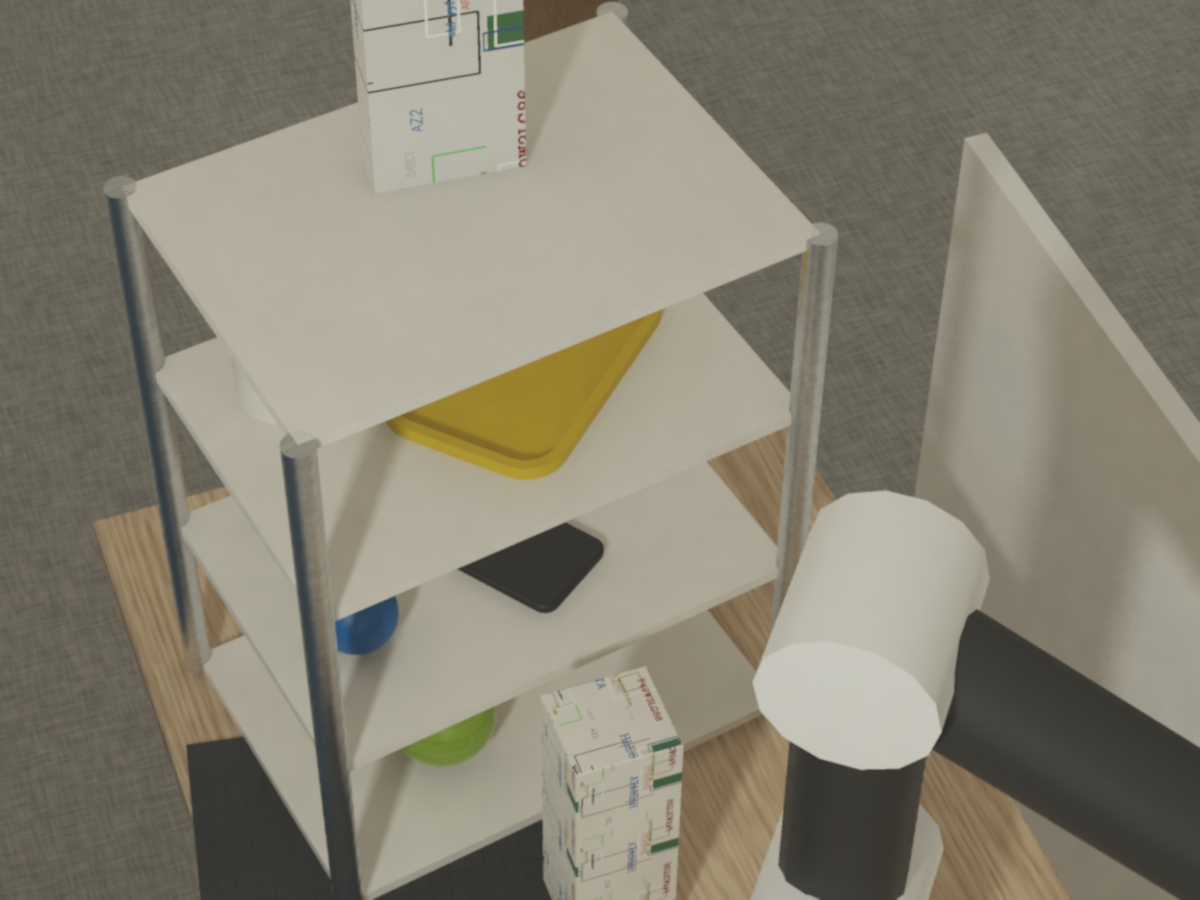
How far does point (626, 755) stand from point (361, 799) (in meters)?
0.295

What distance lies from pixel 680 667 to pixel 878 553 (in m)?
0.536

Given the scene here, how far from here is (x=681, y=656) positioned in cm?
199.7

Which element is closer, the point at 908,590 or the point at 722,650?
the point at 908,590

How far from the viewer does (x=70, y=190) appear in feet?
11.153

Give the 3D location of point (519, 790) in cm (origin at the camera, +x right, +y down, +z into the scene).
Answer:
(-5.8, 24.4, 191.3)

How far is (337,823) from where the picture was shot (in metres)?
1.760

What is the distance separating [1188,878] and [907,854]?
0.602 ft

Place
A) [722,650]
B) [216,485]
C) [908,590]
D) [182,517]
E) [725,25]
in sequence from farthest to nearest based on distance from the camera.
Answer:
[725,25]
[216,485]
[722,650]
[182,517]
[908,590]

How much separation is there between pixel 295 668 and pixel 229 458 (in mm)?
166

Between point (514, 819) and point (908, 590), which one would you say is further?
point (514, 819)

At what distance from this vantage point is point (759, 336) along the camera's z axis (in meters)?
3.229

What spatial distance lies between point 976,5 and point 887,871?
2256mm

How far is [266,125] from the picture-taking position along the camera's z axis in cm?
348.9

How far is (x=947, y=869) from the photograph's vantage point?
188.4cm

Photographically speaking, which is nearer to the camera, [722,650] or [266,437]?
[266,437]

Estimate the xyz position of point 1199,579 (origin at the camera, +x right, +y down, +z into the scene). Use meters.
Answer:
(0.444, 0.096, 1.979)

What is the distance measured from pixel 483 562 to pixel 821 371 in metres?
0.290

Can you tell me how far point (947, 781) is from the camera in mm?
1936

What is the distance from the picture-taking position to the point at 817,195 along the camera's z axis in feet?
11.166

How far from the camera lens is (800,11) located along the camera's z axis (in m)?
3.660

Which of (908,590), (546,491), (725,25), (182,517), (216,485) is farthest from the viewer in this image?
(725,25)

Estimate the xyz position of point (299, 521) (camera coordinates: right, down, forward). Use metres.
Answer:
(-0.173, 0.041, 1.540)
